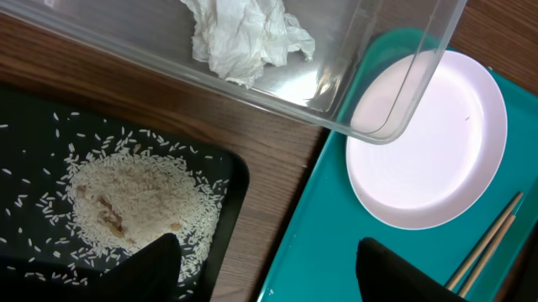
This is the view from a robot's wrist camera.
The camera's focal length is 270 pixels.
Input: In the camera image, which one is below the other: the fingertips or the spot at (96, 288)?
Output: The spot at (96, 288)
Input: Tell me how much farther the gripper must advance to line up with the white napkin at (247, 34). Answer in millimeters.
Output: Approximately 155 mm
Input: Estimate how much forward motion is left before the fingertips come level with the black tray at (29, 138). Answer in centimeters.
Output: Approximately 13.5 cm
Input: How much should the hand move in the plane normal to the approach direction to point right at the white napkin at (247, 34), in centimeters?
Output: 1.6 cm left and 6.1 cm up
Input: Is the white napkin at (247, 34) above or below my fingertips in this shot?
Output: Above
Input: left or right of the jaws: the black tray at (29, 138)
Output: Left
